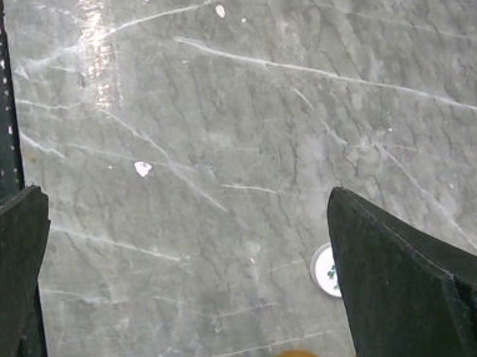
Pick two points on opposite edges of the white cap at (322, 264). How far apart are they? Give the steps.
Actual span ≈ 2.5 cm
Opposite edges: (319, 248), (328, 293)
Apparent span = √((328 - 319)² + (293 - 248)²) = 46 px
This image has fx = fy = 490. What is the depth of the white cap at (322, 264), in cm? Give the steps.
Depth = focal length · actual span / apparent span = 490 · 2.5 / 46 = 26.6 cm
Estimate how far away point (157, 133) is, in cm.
29.4
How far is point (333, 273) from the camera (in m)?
0.272
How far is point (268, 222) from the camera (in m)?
0.287
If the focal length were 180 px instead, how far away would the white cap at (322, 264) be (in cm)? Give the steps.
Depth = focal length · actual span / apparent span = 180 · 2.5 / 46 = 9.8 cm
